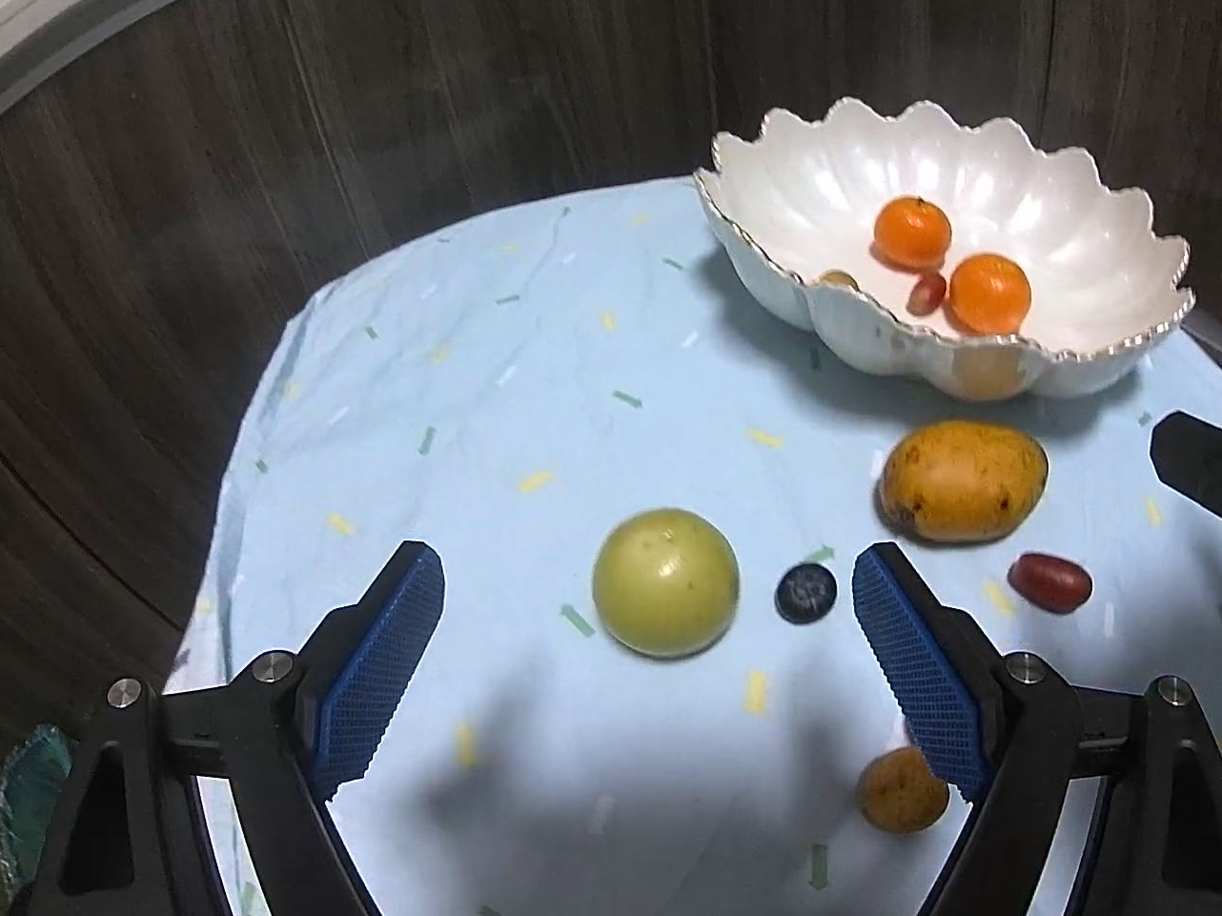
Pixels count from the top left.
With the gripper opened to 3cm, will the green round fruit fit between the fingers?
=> no
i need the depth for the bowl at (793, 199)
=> 36.2cm
